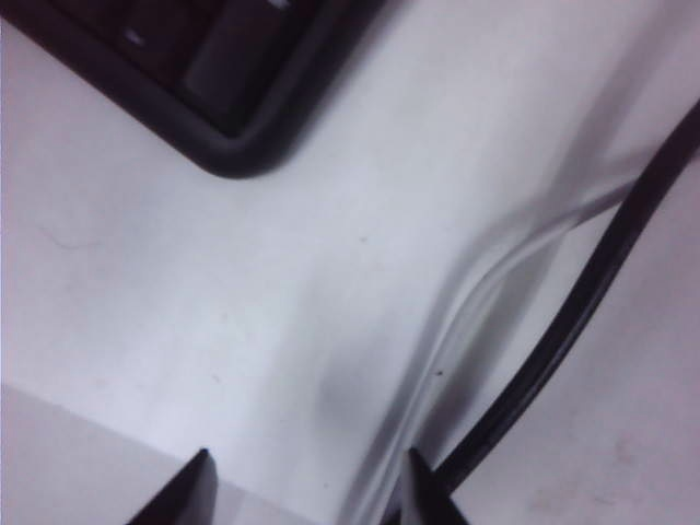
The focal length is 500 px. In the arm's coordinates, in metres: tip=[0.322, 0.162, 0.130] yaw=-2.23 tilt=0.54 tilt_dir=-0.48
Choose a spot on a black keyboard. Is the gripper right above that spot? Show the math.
Black keyboard: pixel (224, 77)
Where the gripper would land: (341, 393)
Error right in the image ~ -0.025 m
Error up in the image ~ 0.079 m
Image right, in the arm's axes = (cos(yaw), sin(yaw)) = (cos(-2.23), sin(-2.23)) = (-0.612, -0.790)
Image up, in the arm's axes = (-sin(yaw), cos(yaw)) = (0.790, -0.612)
Move = error right * image right + error up * image up = -0.025 * (-0.612, -0.790) + 0.079 * (0.790, -0.612) = (0.078, -0.029) m
New position = tip + move = (0.322, 0.162) + (0.078, -0.029) = (0.400, 0.133) m
Length of the move = sqrt(0.078**2 + (-0.029)**2) = 0.083 m
Lined up (within 0.02 m)? 0.083 >= 0.02, so no
